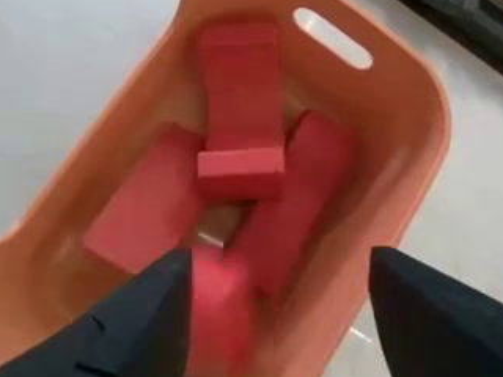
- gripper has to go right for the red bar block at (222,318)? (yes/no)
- no
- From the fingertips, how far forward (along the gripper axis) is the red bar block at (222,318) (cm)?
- 5.5cm
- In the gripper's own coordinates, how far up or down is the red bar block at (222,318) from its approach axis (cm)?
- down 4.9cm
